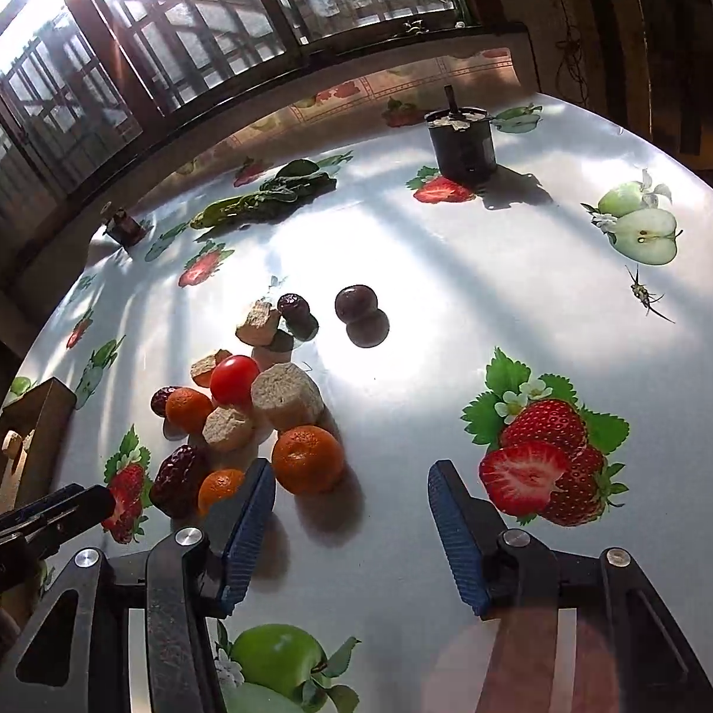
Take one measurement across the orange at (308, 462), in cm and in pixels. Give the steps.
Real size ~ 3.2 cm
Edges: (302, 424), (314, 494)
Size in pixels = sqrt((314 - 302)**2 + (494 - 424)**2) = 71 px
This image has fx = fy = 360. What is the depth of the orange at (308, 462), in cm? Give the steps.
Depth = focal length * real size / size in pixels = 360 * 3.2 / 71 = 16.2 cm
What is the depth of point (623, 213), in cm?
19.2
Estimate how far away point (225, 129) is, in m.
0.98
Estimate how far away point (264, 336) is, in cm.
22.9
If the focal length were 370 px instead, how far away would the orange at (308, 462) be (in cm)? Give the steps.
Depth = focal length * real size / size in pixels = 370 * 3.2 / 71 = 16.7 cm
